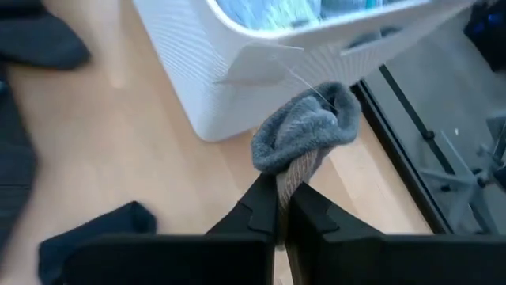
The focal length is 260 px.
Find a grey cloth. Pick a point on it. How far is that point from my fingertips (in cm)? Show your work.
Where the fingertips would meet: at (276, 185), depth: about 10.9 cm
Grey cloth: at (313, 123), depth: about 9.3 cm
Forward = object depth - fingertip depth = 9.3 - 10.9 = -1.6 cm
Right of the fingertips: about 1.2 cm
Down from the fingertips: about -2.5 cm
Straight-line distance = sqrt(forward^2 + right^2 + down^2) = sqrt((-1.6)^2 + 1.2^2 + (-2.5)^2) = 3.2 cm
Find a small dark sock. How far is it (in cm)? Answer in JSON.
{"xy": [130, 220], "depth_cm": 26.0}
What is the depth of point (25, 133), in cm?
26.5
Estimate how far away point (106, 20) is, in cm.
34.3
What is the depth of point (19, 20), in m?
0.281
